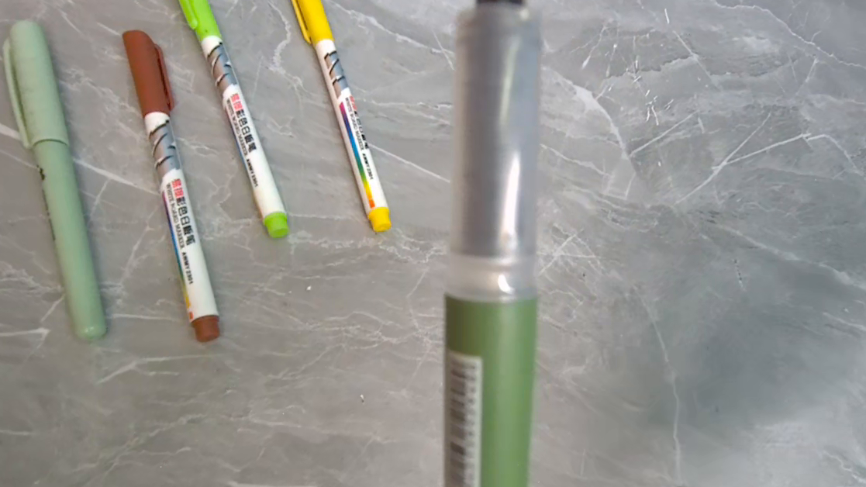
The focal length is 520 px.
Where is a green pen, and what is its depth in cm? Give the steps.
Position in the image: (26, 50)
Endpoints: (17, 22), (91, 339)
Size in pixels = sqrt((91 - 17)^2 + (339 - 22)^2) = 326 px
Physical size: about 13.6 cm
Distance from the camera = focal length * physical size / size in pixels = 520 * 13.6 / 326 = 21.7 cm
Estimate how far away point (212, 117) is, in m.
0.247
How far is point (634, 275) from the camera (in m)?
0.287
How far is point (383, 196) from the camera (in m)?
0.250
